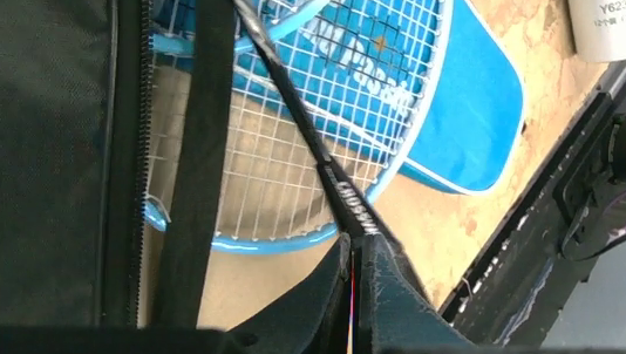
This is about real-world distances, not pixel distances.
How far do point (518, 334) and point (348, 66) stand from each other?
0.279 m

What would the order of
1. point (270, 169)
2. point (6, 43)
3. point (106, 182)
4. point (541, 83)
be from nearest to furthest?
1. point (6, 43)
2. point (106, 182)
3. point (270, 169)
4. point (541, 83)

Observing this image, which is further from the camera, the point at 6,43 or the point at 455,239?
the point at 455,239

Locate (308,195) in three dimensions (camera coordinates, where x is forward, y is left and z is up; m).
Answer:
(0.272, 0.001, -0.009)

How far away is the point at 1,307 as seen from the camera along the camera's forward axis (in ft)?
0.639

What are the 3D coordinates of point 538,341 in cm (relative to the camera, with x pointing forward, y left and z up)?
(41.8, -19.7, -14.4)

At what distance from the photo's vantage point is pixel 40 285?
0.200 meters

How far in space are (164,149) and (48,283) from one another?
0.065 m

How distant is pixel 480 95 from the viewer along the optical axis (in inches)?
12.53

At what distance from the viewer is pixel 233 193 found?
24.8 cm

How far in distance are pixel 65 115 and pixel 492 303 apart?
319mm

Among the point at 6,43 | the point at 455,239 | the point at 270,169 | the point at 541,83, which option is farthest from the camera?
the point at 541,83

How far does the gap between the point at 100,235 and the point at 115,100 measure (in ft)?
0.171

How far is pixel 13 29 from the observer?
17.7 cm

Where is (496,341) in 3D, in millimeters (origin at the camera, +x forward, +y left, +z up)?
(386, -146, -131)

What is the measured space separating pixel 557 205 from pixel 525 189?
0.136ft

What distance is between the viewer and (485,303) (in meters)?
0.375

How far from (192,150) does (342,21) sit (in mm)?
109

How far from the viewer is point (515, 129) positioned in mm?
336

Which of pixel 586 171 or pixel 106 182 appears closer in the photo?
pixel 106 182

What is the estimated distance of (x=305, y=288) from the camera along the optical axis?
0.104 meters

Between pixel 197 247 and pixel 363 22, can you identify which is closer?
pixel 197 247

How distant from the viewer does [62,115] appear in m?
0.192
